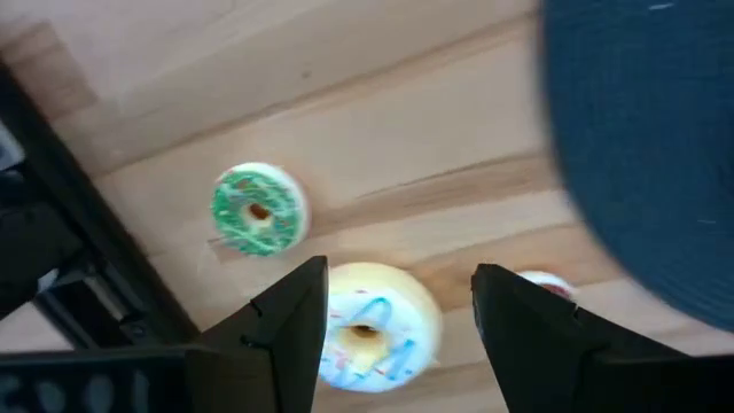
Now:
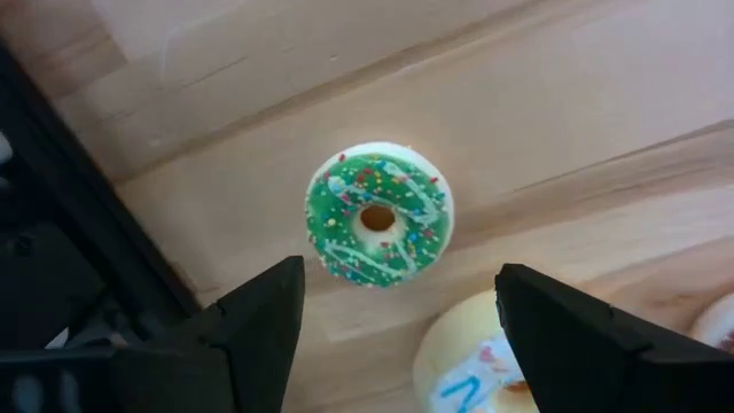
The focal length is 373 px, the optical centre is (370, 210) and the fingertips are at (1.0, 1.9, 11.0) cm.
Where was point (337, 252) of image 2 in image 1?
[229, 232]
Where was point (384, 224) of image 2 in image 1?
[263, 215]
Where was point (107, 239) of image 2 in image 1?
[85, 215]
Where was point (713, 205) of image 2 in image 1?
[487, 216]
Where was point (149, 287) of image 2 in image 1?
[114, 249]
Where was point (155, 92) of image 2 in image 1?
[116, 120]
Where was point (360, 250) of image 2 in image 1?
[245, 231]
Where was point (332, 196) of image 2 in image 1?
[223, 196]
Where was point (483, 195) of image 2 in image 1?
[333, 200]
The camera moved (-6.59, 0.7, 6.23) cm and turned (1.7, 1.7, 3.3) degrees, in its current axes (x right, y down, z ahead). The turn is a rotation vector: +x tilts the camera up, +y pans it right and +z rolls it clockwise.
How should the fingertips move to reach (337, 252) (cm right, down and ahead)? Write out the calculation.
In image 1: (229, 232)
Lens distortion: small
Corrected for the turn = (229, 232) rotated by (-1.7, -1.7, -3.3) degrees = (218, 252)
Shift in x = 218 − 337 = -119 px
Pixels from centre = 218 − 370 = -152 px
Depth = (focal length × move right − pixels from centre × move ahead) ÷ shift = (373 × (-6.59) − (-152) × 6.23) ÷ (-119) = (-2458.07 − (-946.96)) ÷ (-119) = -1511.11 ÷ (-119) = 12.7 cm
Right of the camera = (x − centre x) × depth ÷ focal length = (337 − 370) × 12.7 ÷ 373 = -1.1 cm
Down from the camera = (y − centre y) × depth ÷ focal length = (252 − 210) × 12.7 ÷ 373 = 1.4 cm
From the fingertips = (right, down, depth) − fingertips = (-1.1, 1.4, 12.7) − (1.0, 1.9, 11.0) = (-2.1, -0.5, 1.7) cm
Between the fingers? no
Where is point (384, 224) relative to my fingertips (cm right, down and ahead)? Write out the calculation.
In image 1: (263, 215)
Lens distortion: small
Corrected for the turn = (263, 215) rotated by (-1.7, -1.7, -3.3) degrees = (252, 233)
Shift in x = 252 − 384 = -132 px
Pixels from centre = 252 − 370 = -118 px
Depth = (focal length × move right − pixels from centre × move ahead) ÷ shift = (373 × (-6.59) − (-118) × 6.23) ÷ (-132) = (-2458.07 − (-735.14)) ÷ (-132) = -1722.93 ÷ (-132) = 13.1 cm
Right of the camera = (x − centre x) × depth ÷ focal length = (384 − 370) × 13.1 ÷ 373 = 0.5 cm
Down from the camera = (y − centre y) × depth ÷ focal length = (224 − 210) × 13.1 ÷ 373 = 0.5 cm
From the fingertips = (right, down, depth) − fingertips = (0.5, 0.5, 13.1) − (1.0, 1.9, 11.0) = (-0.5, -1.4, 2.1) cm
Between the fingers? no
